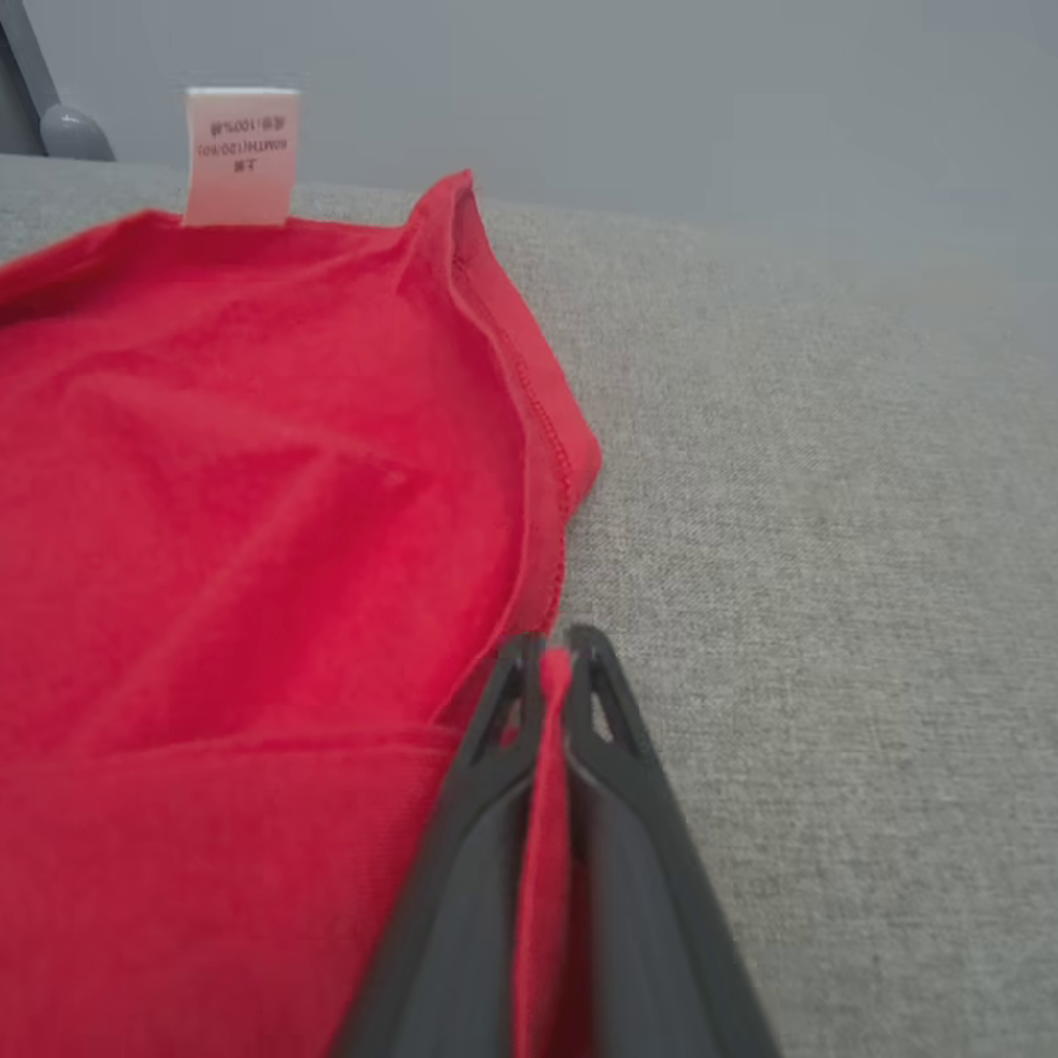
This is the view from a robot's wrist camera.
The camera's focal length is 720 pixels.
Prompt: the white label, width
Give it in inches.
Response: 0.9 inches

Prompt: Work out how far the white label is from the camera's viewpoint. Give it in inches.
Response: 5.9 inches

